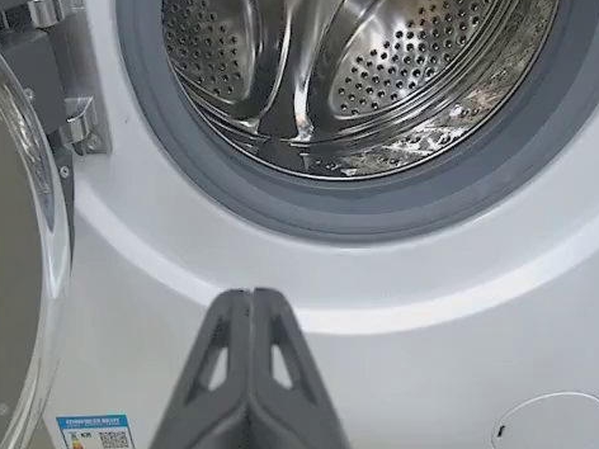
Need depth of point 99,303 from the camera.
491 mm
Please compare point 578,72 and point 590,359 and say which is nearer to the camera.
point 578,72
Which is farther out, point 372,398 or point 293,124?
point 293,124
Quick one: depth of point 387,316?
526 mm
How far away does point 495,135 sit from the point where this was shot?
487 mm
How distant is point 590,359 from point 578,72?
264 mm
